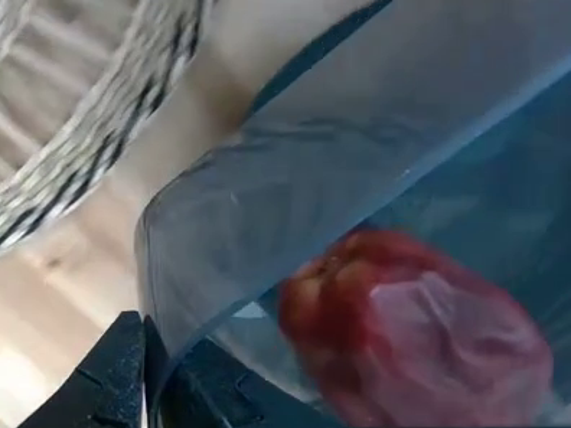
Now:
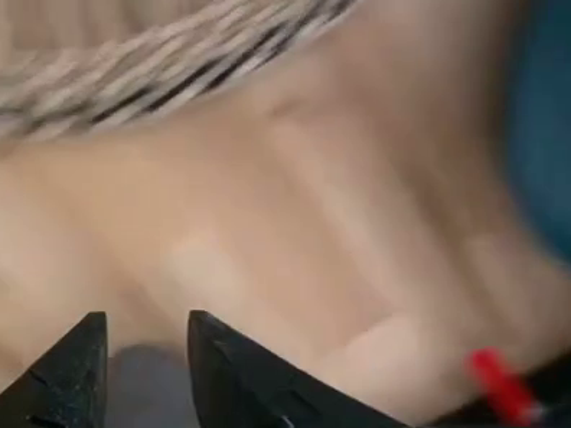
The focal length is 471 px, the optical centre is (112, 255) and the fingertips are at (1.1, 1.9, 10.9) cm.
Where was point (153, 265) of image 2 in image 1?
out of view
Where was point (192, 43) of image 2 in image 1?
out of view
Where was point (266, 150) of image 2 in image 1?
[45, 293]
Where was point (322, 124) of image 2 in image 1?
[87, 273]
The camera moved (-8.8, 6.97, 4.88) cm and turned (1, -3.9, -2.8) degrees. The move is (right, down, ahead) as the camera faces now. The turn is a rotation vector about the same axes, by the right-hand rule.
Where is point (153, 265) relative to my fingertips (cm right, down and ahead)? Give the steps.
Match in image 1: out of view, so can't triangulate
Estimated depth ≈ 23.3 cm
Right of the camera = (x - centre x) × depth / focal length = (153 - 112) × 23.3 / 471 = 2.0 cm
Down from the camera = (y - centre y) × depth / focal length = (265 - 255) × 23.3 / 471 = 0.5 cm
From the fingertips = (right, down, depth) - fingertips = (2.0, 0.5, 23.3) - (1.1, 1.9, 10.9) = (0.9, -1.4, 12.4) cm
Between the fingers? no
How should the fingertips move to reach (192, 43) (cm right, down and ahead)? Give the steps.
Match in image 1: out of view, so can't triangulate
Estimated depth ≈ 18.2 cm
Right of the camera = (x - centre x) × depth / focal length = (192 - 112) × 18.2 / 471 = 3.1 cm
Down from the camera = (y - centre y) × depth / focal length = (43 - 255) × 18.2 / 471 = -8.2 cm
From the fingertips = (right, down, depth) - fingertips = (3.1, -8.2, 18.2) - (1.1, 1.9, 10.9) = (2.0, -10.1, 7.3) cm
Between the fingers? no
